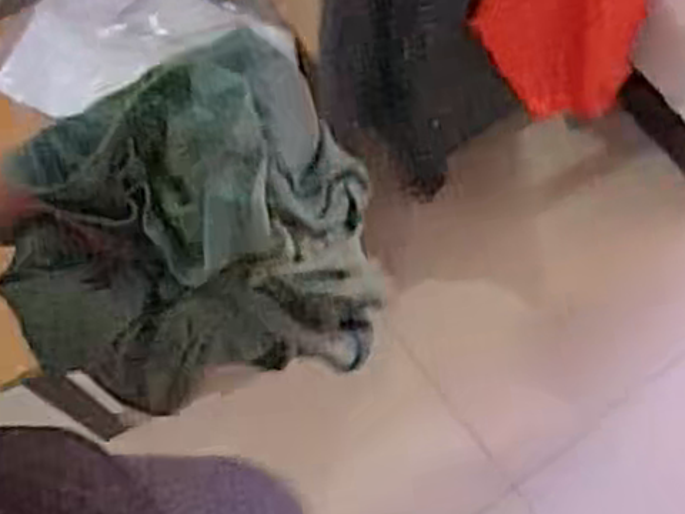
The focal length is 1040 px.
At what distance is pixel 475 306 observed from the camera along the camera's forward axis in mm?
1615

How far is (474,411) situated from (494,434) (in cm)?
4.5

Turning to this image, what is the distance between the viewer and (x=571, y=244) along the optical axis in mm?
1619

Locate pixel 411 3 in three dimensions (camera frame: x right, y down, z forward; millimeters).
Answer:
(91, -333, 1365)

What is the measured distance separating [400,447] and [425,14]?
62.6 centimetres

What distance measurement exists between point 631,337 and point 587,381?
0.314 feet

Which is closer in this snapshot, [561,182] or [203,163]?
[203,163]

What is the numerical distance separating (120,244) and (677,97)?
1.282 m

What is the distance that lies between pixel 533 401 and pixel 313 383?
0.330m

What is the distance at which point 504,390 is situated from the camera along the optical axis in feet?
5.166

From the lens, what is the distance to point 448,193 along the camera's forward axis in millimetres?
1642

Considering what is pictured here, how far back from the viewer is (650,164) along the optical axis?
1.591 meters

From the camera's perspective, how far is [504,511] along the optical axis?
4.934 ft

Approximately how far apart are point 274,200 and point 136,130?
0.060 meters

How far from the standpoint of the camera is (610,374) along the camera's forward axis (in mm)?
1556

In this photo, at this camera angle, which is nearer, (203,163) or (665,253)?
(203,163)

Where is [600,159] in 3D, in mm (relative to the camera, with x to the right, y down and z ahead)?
(399, -151, 1606)

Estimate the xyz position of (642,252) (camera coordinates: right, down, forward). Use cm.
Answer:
(46.2, -0.8, 159.7)

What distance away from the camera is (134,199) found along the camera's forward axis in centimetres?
40.7

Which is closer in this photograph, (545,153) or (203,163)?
(203,163)

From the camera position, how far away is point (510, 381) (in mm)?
1578
